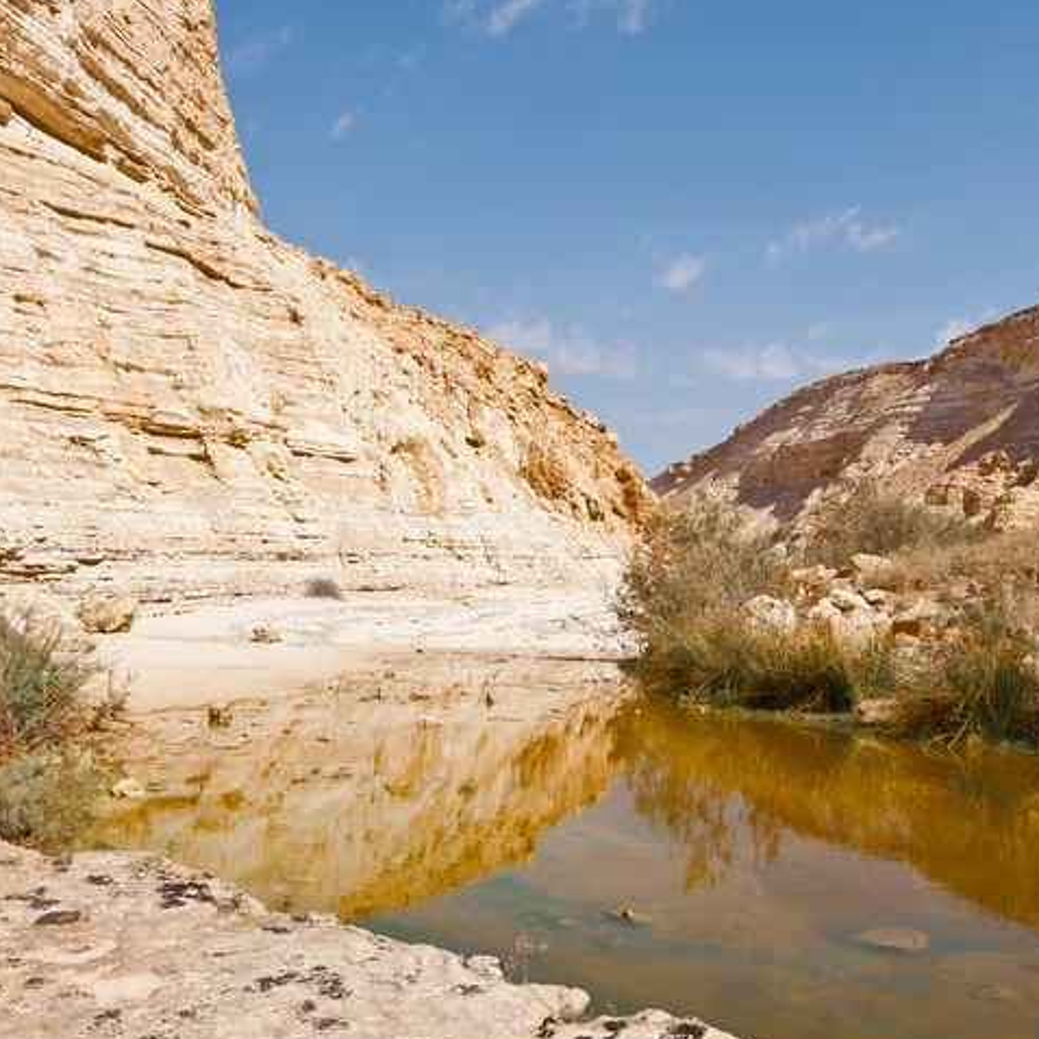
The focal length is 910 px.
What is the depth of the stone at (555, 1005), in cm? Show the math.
Endpoints: (525, 991), (590, 998)
True size ≈ 19.7 cm
Apparent size = sqrt((590 - 525)^2 + (998 - 991)^2) = 65 px
Depth = focal length * true size / apparent size = 910 * 19.7 / 65 = 275.8 cm
